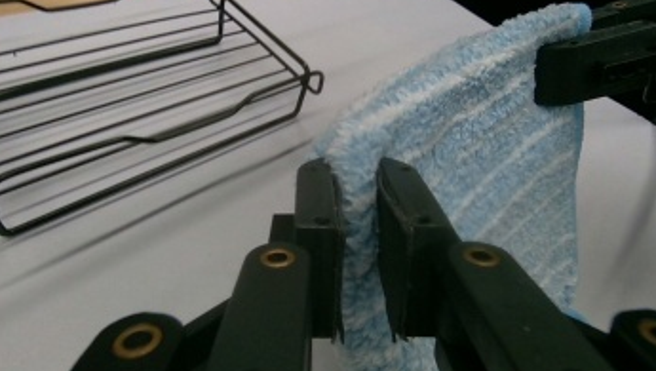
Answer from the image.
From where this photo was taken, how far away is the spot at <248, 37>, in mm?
369
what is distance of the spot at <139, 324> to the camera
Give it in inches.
2.3
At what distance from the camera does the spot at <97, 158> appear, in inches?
9.8
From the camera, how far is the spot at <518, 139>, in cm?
14.8
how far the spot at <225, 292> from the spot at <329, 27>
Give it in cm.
30.1
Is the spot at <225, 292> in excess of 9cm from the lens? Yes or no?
yes
